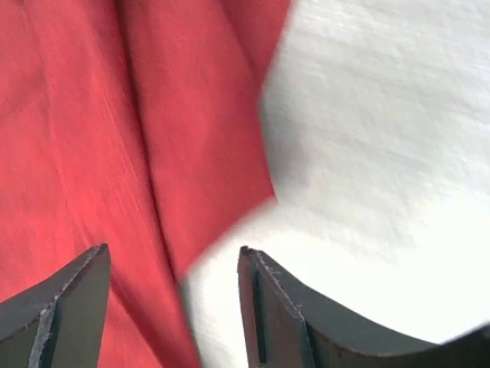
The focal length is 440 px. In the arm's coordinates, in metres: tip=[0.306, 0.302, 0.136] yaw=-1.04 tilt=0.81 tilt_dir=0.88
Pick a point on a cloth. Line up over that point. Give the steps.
Cloth: pixel (107, 81)
Spot straight below the gripper: (239, 220)
Gap right in the picture: about -0.068 m
Gap up in the picture: about 0.075 m
Picture right, in the arm's axes = (cos(yaw), sin(yaw)) = (cos(-1.04), sin(-1.04)) = (0.506, -0.862)
Picture up, in the arm's axes = (-sin(yaw), cos(yaw)) = (0.862, 0.506)
Move = gap right * picture right + gap up * picture up = -0.068 * (0.506, -0.862) + 0.075 * (0.862, 0.506) = (0.030, 0.097) m
Goal = tip + move = (0.306, 0.302) + (0.030, 0.097) = (0.336, 0.399) m
Distance to move = sqrt(0.030^2 + 0.097^2) = 0.102 m
Lined up before the move (within 0.02 m)? 0.102 >= 0.02, so no
